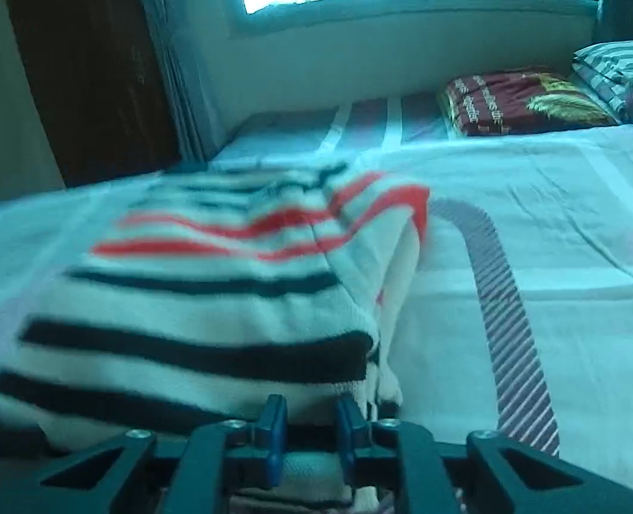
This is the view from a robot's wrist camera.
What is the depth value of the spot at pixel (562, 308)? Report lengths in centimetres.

19.8 cm

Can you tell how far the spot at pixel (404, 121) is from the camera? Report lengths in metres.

1.520 m

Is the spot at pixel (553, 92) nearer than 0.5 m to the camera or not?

no

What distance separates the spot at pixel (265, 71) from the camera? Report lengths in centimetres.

181.3 cm

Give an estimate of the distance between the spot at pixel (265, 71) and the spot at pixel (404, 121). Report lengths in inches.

27.2 in

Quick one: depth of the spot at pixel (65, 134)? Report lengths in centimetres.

206.8 cm

